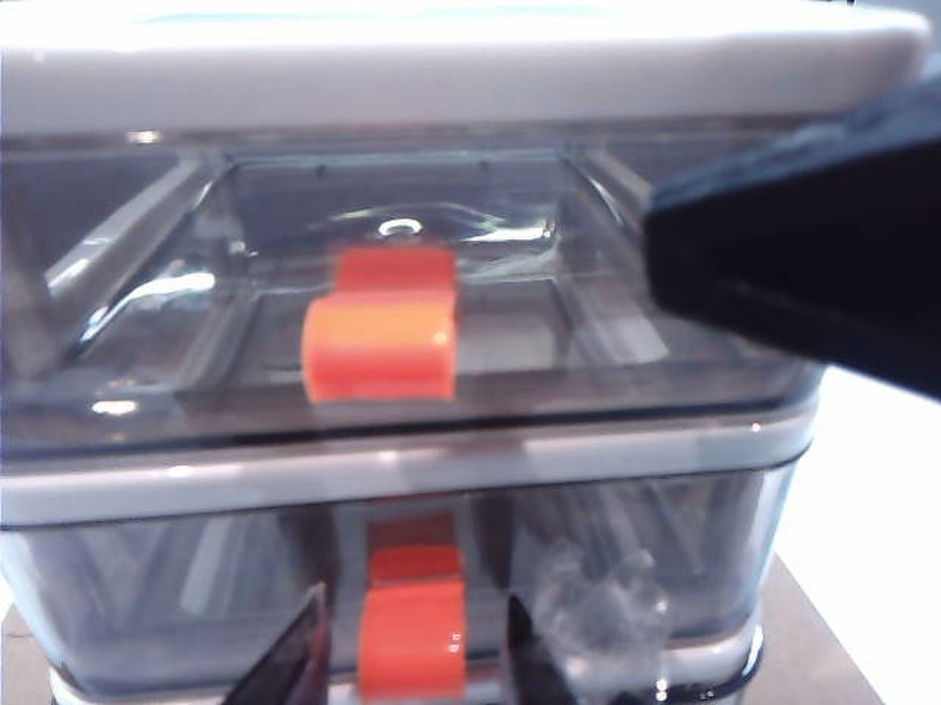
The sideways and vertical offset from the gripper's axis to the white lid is 3.4 cm left and 7.1 cm up.
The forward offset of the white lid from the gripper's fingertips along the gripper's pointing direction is 1.4 cm.
